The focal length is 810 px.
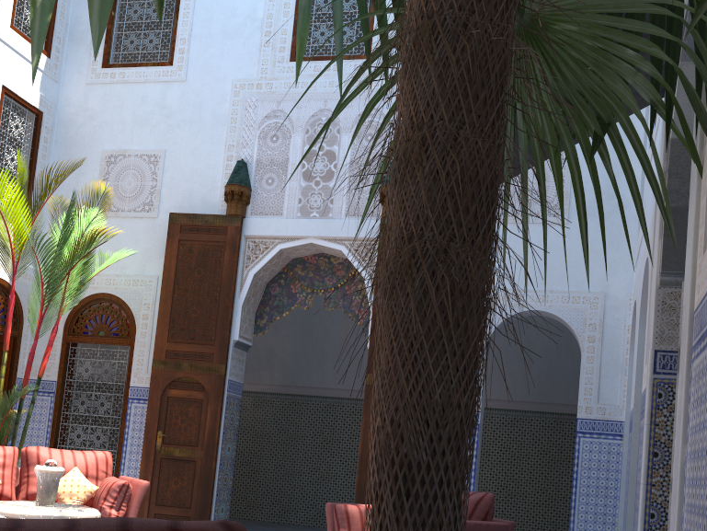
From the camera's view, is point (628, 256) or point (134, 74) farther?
point (134, 74)

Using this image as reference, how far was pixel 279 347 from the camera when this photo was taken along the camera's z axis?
844 centimetres

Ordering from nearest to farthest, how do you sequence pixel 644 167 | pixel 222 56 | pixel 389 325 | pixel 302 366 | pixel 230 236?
pixel 389 325
pixel 644 167
pixel 230 236
pixel 222 56
pixel 302 366

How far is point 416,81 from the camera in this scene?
3.55ft

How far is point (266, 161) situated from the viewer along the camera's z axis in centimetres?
637

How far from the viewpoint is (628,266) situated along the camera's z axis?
542cm

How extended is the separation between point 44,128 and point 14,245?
161 centimetres

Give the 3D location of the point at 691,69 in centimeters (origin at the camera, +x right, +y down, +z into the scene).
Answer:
(123, -70, 302)

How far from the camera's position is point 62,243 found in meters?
5.37

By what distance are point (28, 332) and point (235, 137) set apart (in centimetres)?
227

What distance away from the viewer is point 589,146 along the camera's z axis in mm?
2197

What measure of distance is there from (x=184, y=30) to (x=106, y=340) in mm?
2537

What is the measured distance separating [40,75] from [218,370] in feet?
9.27

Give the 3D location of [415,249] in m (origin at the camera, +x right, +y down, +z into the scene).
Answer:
(0.08, -0.02, 1.01)

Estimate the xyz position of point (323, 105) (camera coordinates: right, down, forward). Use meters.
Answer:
(-0.22, -1.18, 6.36)

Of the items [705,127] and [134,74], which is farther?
[134,74]

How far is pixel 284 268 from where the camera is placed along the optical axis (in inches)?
252

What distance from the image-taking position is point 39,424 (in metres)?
6.35

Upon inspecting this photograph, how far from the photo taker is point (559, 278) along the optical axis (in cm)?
552

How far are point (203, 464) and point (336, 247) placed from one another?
1.87 meters

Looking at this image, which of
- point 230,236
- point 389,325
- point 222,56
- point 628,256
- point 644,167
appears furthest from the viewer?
point 222,56

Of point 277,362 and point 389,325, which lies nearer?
point 389,325

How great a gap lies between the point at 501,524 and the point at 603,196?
2.76 metres
